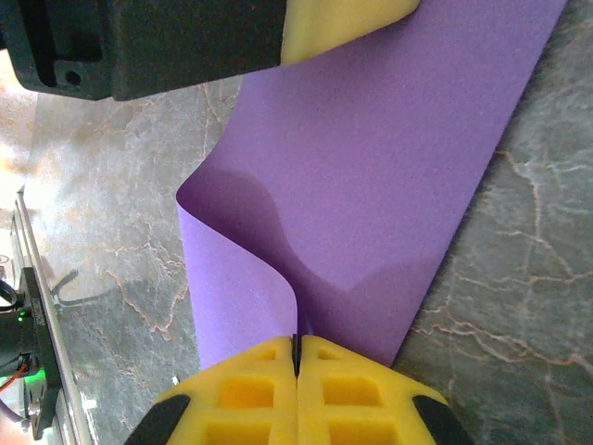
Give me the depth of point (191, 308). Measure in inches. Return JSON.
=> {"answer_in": 5.9}
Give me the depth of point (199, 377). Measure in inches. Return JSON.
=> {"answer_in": 2.8}
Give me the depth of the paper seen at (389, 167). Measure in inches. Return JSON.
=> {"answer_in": 3.3}
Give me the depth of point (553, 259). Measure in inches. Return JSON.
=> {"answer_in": 2.4}
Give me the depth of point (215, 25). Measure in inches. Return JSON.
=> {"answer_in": 2.5}
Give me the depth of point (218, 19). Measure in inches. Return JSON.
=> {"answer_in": 2.5}
